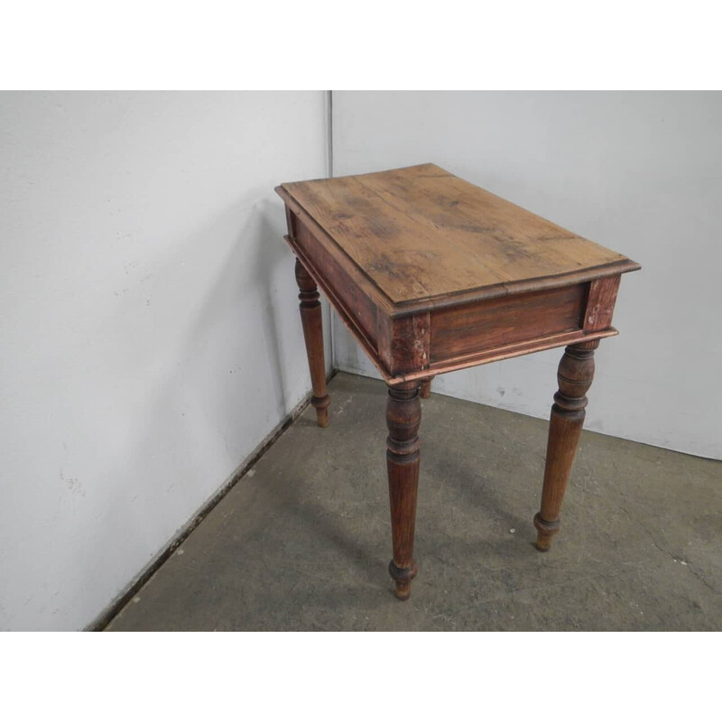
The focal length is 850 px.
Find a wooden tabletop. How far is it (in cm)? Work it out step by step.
Location: (444, 236)
Edges: (279, 193), (634, 269)
Apparent span = sqrt((634 - 279)**2 + (269 - 193)**2) = 363 px
Actual span ~ 92.8 cm
Distance from the camera = focal length * actual span / apparent span = 850 * 92.8 / 363 = 217.3 cm
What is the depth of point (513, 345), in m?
2.045
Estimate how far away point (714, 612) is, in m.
2.343
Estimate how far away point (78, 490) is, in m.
2.176
